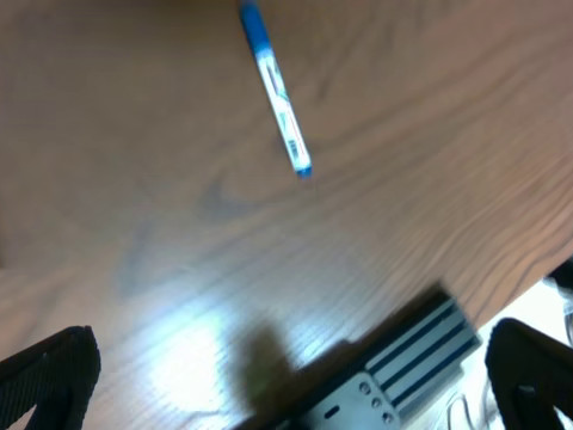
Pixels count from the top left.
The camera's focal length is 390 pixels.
Operator: Which has the larger depth value, pixel (537, 117) or pixel (166, 81)?
Robot: Pixel (537, 117)
Operator: What depth would a depth sensor at the camera report for pixel (486, 338)?
Robot: 15.2 inches
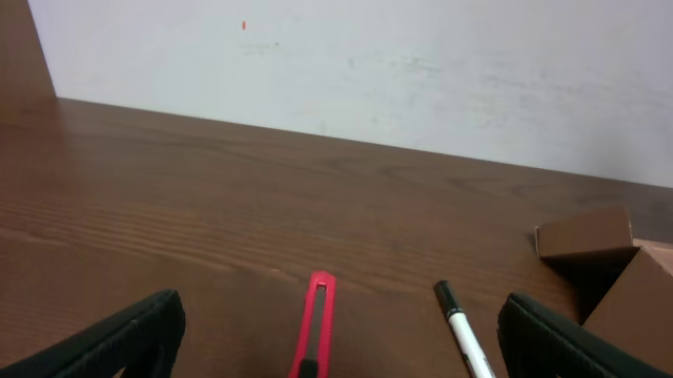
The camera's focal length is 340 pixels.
Operator: Which has the larger depth value, pixel (36, 177) or pixel (83, 291)?
Robot: Pixel (36, 177)
Operator: What depth would a depth sensor at the camera report for pixel (149, 139)?
Robot: 21.3 inches
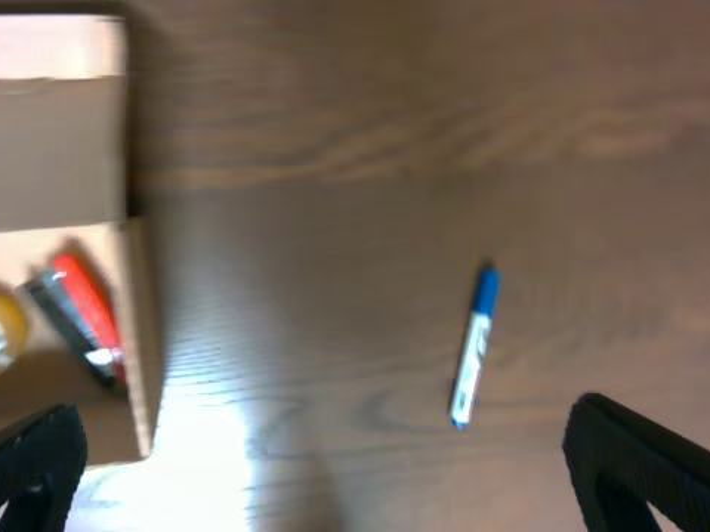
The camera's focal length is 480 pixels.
Operator: What depth would a depth sensor at the camera report for pixel (133, 488)?
Robot: 14.4 inches
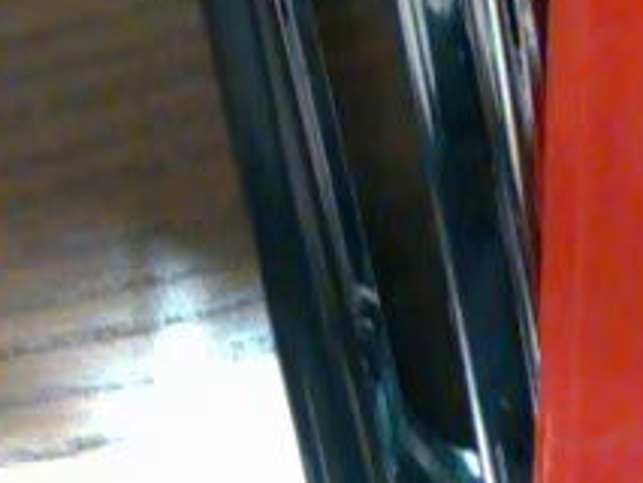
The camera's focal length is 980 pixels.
Operator: What depth would a depth sensor at the camera report for pixel (599, 261)?
Robot: 2.8 inches
